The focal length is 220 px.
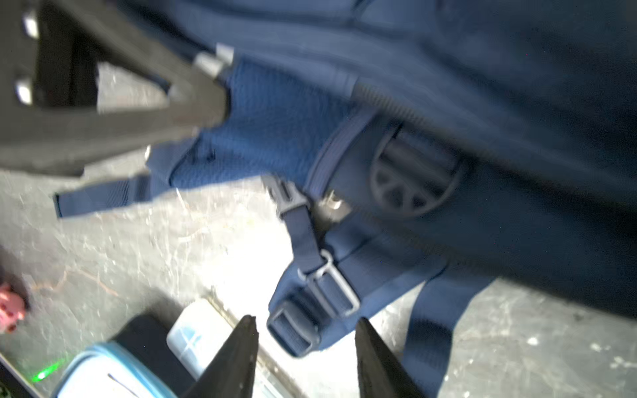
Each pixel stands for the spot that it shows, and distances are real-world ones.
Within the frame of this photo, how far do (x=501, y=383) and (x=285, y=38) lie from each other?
21.4cm

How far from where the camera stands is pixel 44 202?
23.9 centimetres

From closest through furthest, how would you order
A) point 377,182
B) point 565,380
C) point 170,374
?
point 377,182, point 565,380, point 170,374

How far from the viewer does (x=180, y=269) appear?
0.19 metres

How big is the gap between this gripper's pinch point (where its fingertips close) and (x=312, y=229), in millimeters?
57

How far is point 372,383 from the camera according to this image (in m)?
0.07

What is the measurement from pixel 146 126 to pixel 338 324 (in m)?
0.14

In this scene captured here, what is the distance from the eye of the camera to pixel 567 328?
122 millimetres

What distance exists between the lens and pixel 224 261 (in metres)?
0.18

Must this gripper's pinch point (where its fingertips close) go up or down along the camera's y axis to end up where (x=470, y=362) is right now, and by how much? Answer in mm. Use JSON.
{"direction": "down", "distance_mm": 43}

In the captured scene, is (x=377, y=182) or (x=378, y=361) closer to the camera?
(x=378, y=361)

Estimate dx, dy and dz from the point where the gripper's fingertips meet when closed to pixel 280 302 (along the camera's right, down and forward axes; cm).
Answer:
(-1.6, 1.4, 5.2)

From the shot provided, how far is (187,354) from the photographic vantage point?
0.576 feet

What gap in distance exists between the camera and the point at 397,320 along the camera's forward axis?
0.482ft

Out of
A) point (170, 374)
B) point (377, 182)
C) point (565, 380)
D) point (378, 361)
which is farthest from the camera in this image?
point (170, 374)

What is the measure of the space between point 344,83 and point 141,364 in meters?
0.22

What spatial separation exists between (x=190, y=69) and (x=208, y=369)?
0.374 feet

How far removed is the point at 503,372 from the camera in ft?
0.43

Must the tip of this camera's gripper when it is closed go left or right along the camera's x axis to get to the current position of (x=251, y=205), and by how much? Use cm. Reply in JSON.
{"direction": "left", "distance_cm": 4.1}

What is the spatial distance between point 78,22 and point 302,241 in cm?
13.5

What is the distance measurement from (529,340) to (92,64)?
0.849ft

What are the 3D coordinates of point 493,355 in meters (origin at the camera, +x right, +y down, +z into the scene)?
(0.111, 0.088, 0.132)

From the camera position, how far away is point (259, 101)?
4.55 inches

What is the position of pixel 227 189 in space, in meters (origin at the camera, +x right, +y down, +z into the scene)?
(-0.062, -0.006, 0.173)

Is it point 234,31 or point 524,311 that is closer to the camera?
point 234,31

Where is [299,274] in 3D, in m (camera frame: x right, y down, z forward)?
(-0.005, 0.046, 0.143)

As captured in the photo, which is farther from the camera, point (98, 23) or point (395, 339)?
point (395, 339)
